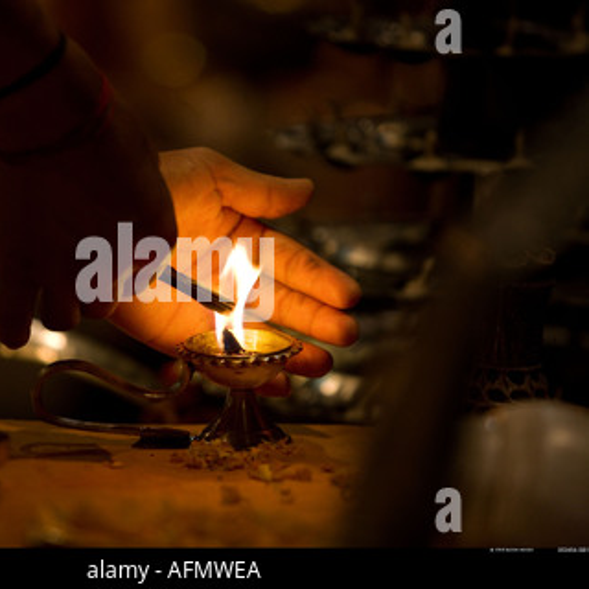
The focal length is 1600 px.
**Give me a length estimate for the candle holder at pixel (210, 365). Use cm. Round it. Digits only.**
17

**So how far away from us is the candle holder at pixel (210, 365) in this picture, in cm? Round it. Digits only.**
98

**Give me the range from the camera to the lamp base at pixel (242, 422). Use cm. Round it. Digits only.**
100

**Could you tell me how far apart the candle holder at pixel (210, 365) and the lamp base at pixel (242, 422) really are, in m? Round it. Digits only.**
0.05

